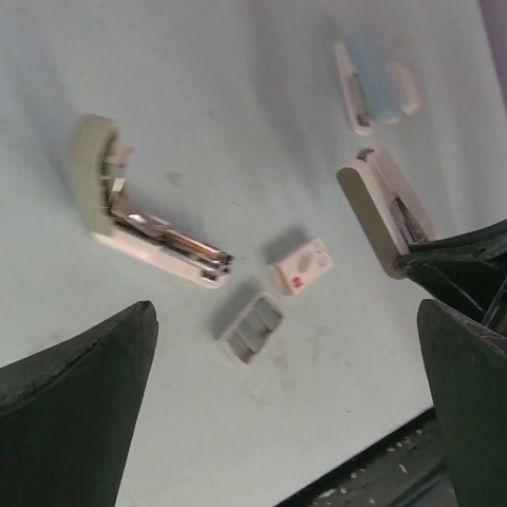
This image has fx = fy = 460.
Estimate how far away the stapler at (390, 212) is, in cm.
35.9
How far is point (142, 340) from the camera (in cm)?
13.4
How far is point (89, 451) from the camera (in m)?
0.098
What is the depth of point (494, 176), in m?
0.672
